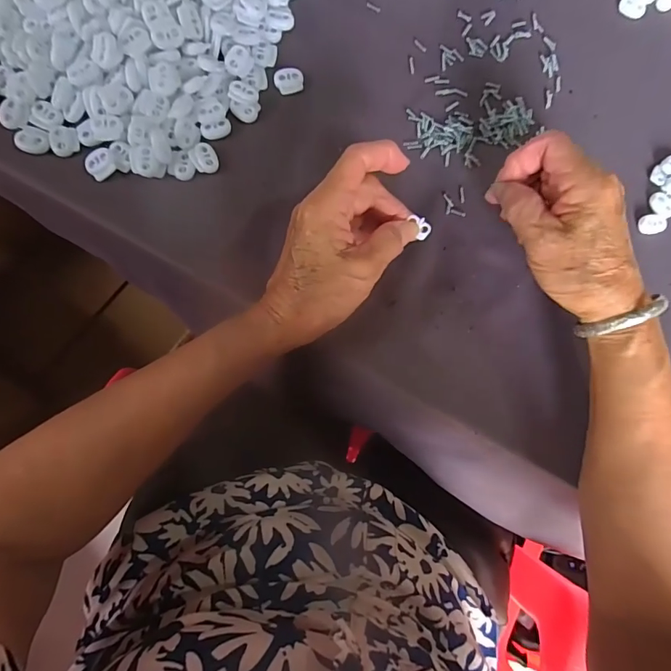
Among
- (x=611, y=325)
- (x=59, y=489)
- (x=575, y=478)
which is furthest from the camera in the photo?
(x=575, y=478)

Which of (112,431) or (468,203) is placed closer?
(112,431)

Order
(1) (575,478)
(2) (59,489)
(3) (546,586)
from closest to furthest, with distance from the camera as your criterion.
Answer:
(2) (59,489) → (1) (575,478) → (3) (546,586)

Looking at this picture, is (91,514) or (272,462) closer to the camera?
(91,514)

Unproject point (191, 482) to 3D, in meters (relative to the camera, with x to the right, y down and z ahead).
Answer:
(-0.131, 0.134, 0.385)

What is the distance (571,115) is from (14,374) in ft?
2.87

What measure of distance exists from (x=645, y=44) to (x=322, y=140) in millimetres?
307

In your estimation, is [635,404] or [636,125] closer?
[635,404]

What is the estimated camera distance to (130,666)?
0.20m

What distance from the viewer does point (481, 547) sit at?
377mm

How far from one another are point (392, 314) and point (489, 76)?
220mm

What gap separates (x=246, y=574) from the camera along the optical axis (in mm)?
278

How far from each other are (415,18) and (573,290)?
0.863ft

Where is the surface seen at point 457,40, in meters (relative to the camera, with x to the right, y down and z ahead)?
(0.101, -0.243, 0.368)

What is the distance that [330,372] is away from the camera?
32.8cm

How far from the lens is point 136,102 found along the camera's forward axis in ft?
1.04

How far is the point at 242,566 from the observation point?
28.0 centimetres

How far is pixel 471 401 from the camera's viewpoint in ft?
1.05

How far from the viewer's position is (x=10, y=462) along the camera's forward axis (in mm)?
240

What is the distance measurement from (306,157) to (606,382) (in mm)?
267

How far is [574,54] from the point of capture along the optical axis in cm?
37.9

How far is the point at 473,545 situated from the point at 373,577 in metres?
0.14

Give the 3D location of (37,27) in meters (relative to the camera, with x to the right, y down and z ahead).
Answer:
(-0.213, -0.219, 0.318)
